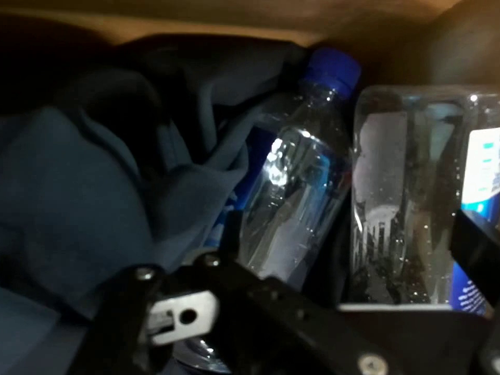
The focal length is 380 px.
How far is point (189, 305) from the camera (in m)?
0.113
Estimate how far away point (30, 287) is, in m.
0.110
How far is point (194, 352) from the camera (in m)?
0.181
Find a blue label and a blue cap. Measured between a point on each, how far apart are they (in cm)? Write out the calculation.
Blue label: at (260, 139), depth ~ 18.0 cm
Blue cap: at (334, 69), depth ~ 20.0 cm
Gap in the image plane ~ 5.4 cm
Depth gap = 20.0 - 18.0 = 2.0 cm
Straight-line distance = sqrt(gap in the image plane**2 + depth gap**2) = sqrt(5.4**2 + 2.0**2) = 5.8 cm
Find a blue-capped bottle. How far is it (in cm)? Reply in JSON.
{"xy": [432, 129], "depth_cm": 15.3}
